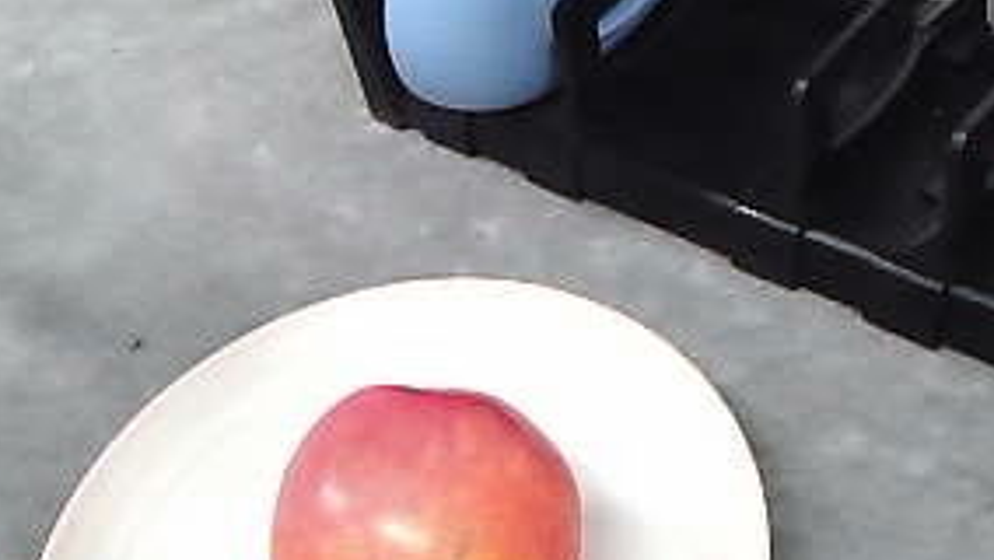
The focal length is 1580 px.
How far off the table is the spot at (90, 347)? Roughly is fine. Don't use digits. zero millimetres
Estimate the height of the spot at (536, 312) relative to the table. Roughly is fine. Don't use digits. twenty millimetres
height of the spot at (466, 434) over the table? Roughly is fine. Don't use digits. seventy-two millimetres
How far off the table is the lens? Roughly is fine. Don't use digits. three hundred sixty millimetres
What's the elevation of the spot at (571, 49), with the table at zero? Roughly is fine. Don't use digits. fifty-eight millimetres
